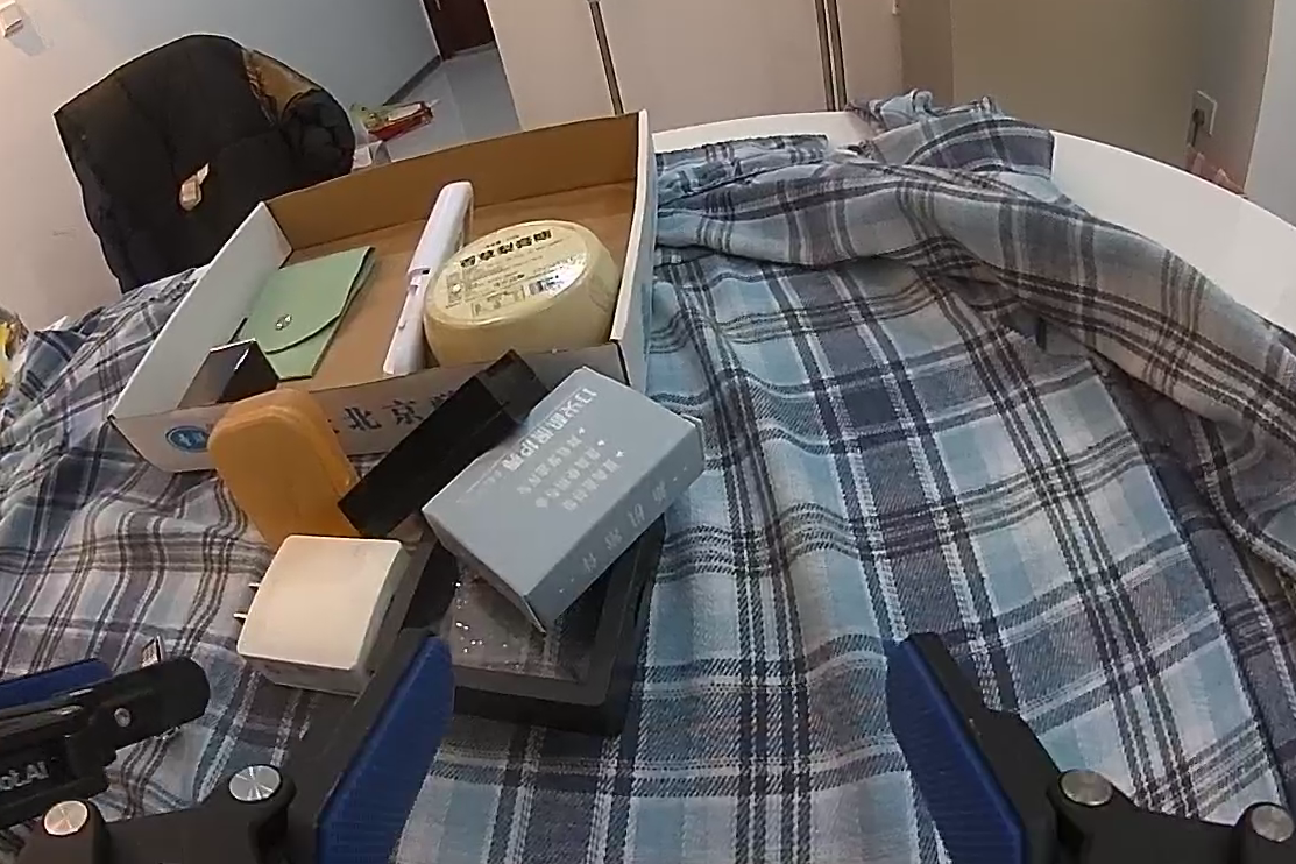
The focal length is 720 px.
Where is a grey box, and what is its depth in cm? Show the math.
Position in the image: (546, 511)
Endpoints: (481, 572), (652, 403)
Size in the image = √((652 − 481)² + (572 − 403)²) = 240 px
True size ≈ 6.3 cm
Depth = focal length × true size / size in the image = 720 × 6.3 / 240 = 18.9 cm
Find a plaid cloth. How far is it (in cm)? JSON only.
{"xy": [986, 423], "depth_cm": 21.8}
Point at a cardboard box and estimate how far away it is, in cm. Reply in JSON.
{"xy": [585, 170], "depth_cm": 35.5}
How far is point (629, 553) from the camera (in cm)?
18.8
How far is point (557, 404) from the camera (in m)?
0.197
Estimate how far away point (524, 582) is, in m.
0.163
